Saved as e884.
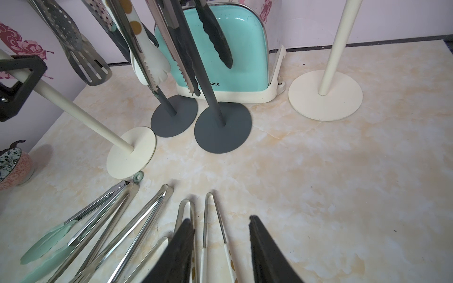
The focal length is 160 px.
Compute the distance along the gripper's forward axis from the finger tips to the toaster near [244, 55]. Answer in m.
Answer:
Roughly 0.259 m ahead of the tips.
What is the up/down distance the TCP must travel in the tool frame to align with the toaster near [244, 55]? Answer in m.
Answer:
Nudge it 0.080 m up.
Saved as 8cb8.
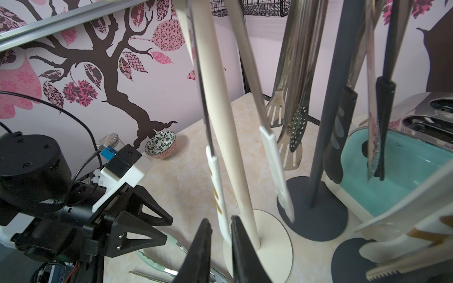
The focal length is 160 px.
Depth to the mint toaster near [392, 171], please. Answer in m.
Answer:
Maybe 0.234 m.
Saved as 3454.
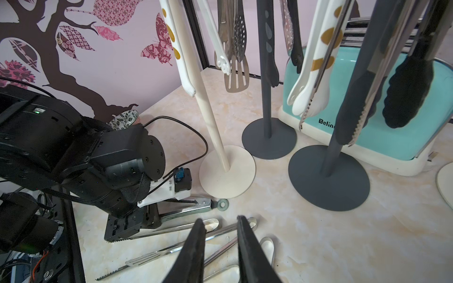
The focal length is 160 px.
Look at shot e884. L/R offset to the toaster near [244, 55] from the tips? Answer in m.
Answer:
Roughly 0.041 m to the right for the toaster near [244, 55].
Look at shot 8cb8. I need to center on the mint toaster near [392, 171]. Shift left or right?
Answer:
The answer is right.
